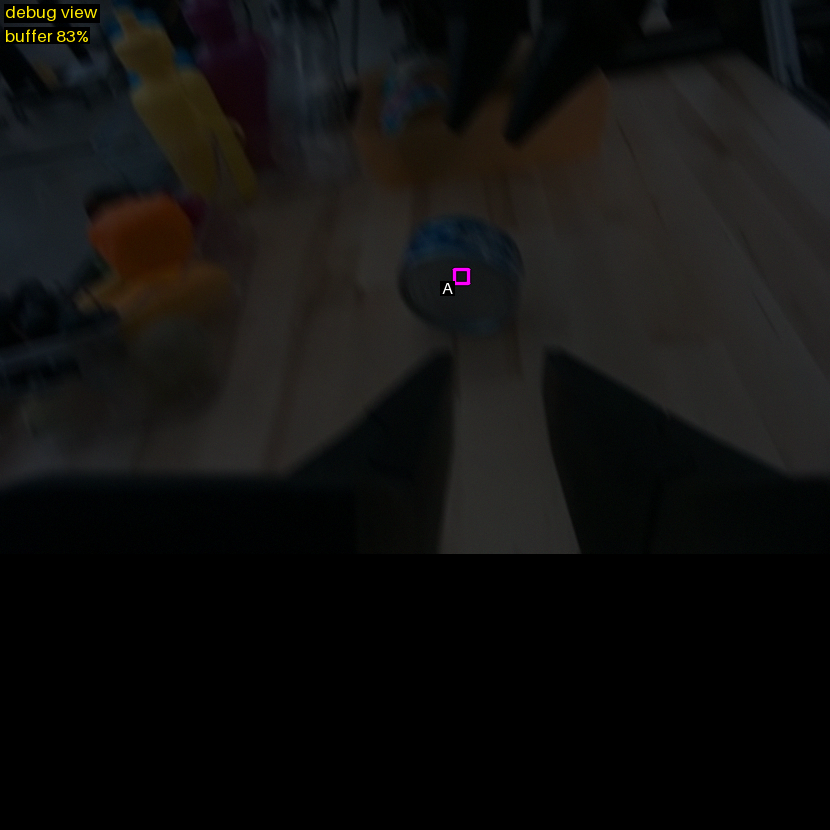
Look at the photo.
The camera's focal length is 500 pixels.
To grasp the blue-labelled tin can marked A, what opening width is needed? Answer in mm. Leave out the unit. 82
